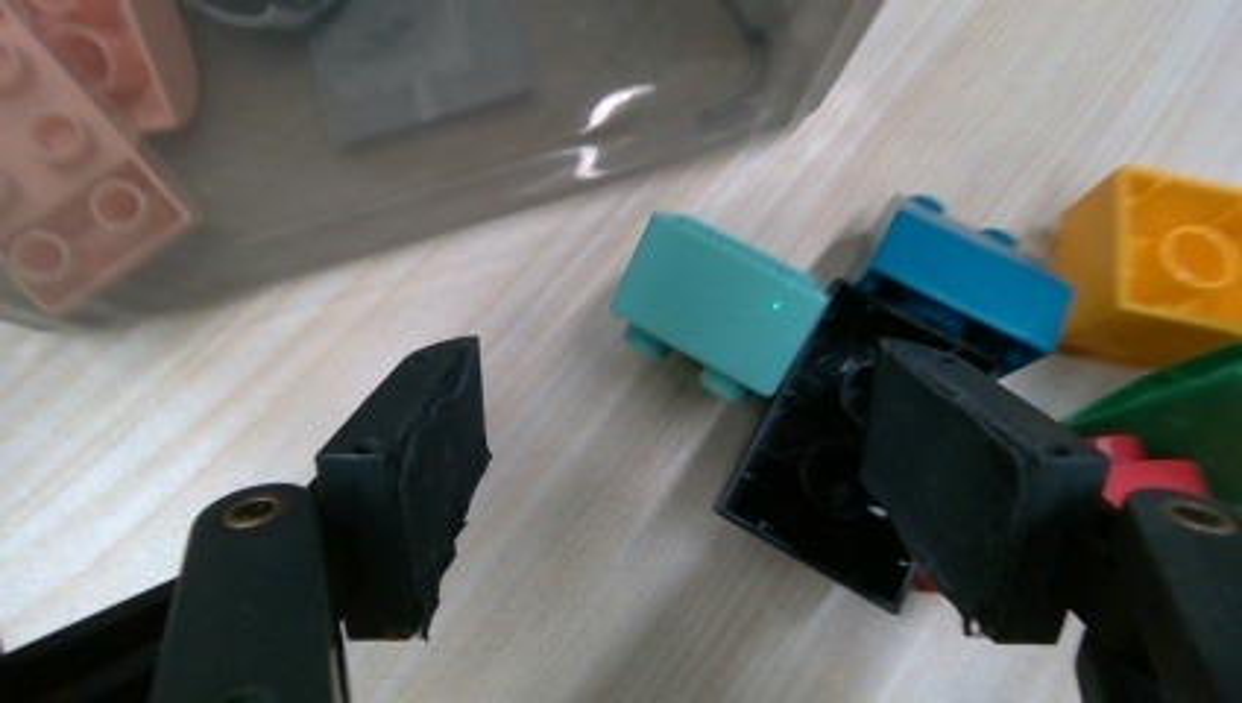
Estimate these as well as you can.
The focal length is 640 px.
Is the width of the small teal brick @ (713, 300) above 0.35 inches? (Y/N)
Y
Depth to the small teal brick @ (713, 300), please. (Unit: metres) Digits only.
0.107
